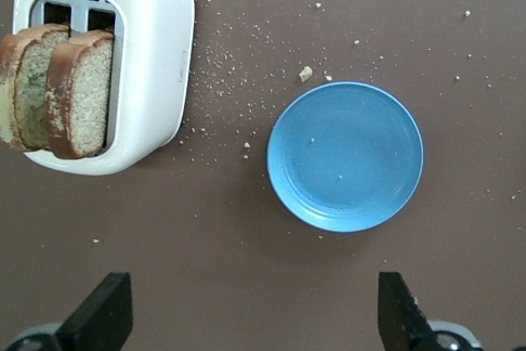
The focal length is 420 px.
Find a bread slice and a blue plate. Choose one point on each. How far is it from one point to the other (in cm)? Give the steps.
Bread slice: at (78, 82), depth ≈ 33.2 cm
Blue plate: at (345, 150), depth ≈ 55.0 cm
Offset in the image plane ≈ 25.4 cm
Depth offset = 55.0 - 33.2 = 21.8 cm
Distance = √(offset in the image plane² + depth offset²) = √(25.4² + 21.8²) = 33.5 cm
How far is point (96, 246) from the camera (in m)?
0.596
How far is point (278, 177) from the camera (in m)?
0.547
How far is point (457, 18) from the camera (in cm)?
51.7
